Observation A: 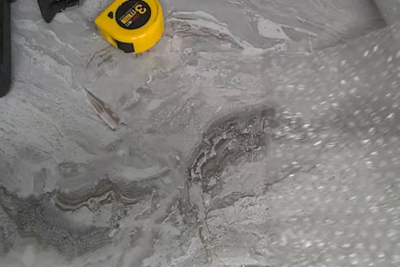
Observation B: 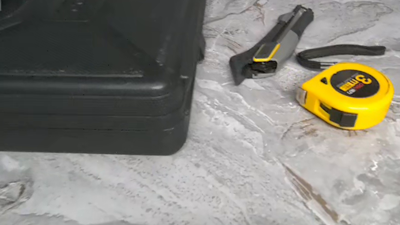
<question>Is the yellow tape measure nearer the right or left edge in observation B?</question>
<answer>Right</answer>
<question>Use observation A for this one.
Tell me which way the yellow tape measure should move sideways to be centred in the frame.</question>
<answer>Right</answer>
